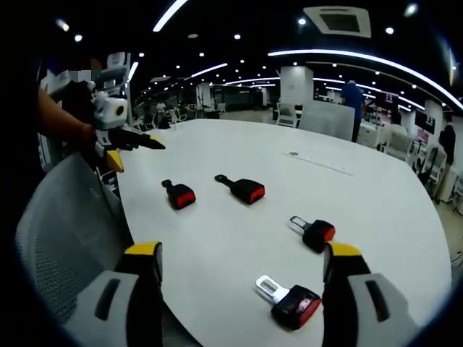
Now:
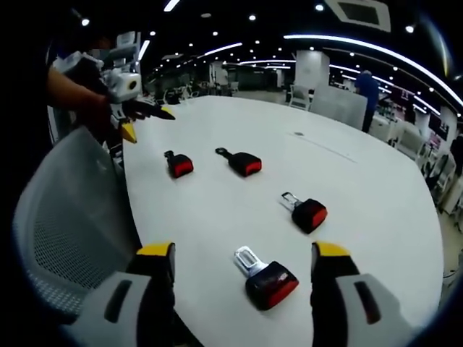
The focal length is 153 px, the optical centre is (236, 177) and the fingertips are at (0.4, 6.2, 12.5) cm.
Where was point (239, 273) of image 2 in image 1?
[263, 302]
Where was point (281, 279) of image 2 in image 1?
[305, 300]
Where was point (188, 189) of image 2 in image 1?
[193, 220]
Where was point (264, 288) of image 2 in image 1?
[291, 311]
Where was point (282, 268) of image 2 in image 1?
[305, 290]
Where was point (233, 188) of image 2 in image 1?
[239, 217]
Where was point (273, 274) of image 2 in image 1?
[298, 297]
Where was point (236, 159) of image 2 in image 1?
[239, 186]
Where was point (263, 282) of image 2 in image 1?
[289, 306]
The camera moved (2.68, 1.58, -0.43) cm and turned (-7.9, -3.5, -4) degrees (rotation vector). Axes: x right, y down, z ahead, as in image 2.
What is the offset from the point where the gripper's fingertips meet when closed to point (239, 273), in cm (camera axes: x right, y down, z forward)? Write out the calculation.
Match in image 1: (263, 302)
Lens distortion: too large to triangulate
Depth by eye: about 16.3 cm
Right of the camera: about 0.4 cm
Down from the camera: about 11.9 cm
From the fingertips = (right, down, depth) - fingertips = (0.4, 11.9, 16.3) - (0.4, 6.2, 12.5) = (0.0, 5.7, 3.8) cm
If I closed now, would that point be between the fingertips? no
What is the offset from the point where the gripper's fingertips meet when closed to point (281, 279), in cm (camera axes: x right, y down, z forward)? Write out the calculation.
Match in image 1: (305, 300)
Lens distortion: too large to triangulate
Depth by eye: about 13.3 cm
Right of the camera: about 4.8 cm
Down from the camera: about 10.9 cm
From the fingertips = (right, down, depth) - fingertips = (4.8, 10.9, 13.3) - (0.4, 6.2, 12.5) = (4.4, 4.7, 0.8) cm
If I closed now, would that point be between the fingertips? no
